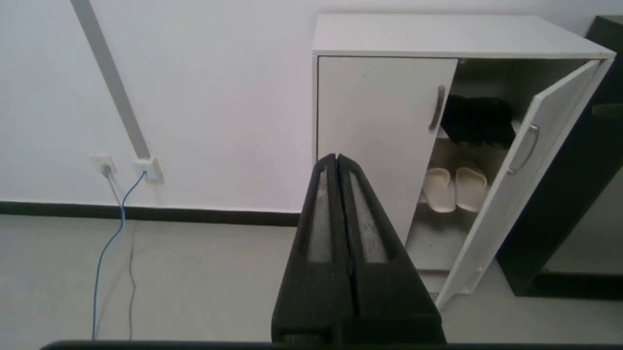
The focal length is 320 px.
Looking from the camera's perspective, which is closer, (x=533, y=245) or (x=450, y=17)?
(x=450, y=17)

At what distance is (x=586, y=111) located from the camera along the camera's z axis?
2.662 ft

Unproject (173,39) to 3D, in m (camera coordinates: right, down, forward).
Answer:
(-0.387, -0.398, 0.900)

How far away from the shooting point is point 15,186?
1325 mm

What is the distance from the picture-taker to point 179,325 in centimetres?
108.0

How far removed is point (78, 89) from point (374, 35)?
3.099 ft

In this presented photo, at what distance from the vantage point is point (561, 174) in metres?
0.89

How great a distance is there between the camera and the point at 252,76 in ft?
3.15

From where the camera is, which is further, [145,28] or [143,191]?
[143,191]

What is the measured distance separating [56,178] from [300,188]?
0.99 m

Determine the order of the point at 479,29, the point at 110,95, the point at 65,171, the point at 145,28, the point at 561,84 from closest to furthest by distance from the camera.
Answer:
the point at 561,84 < the point at 479,29 < the point at 145,28 < the point at 110,95 < the point at 65,171

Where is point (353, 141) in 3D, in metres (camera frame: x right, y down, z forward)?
(0.101, -0.087, 0.733)

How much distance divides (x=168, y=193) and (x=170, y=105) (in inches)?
16.57

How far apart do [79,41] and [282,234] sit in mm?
945

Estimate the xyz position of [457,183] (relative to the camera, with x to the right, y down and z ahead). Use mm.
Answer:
(453, 13, 977)

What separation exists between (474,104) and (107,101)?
3.703 ft

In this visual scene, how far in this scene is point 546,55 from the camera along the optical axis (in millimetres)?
590

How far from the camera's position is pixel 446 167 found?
104.4 cm

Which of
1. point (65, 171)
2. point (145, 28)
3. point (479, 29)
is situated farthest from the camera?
point (65, 171)

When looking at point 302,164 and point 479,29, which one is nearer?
point 479,29

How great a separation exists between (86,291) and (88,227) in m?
0.32

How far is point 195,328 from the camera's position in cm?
107.1

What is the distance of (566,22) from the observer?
83.4 cm
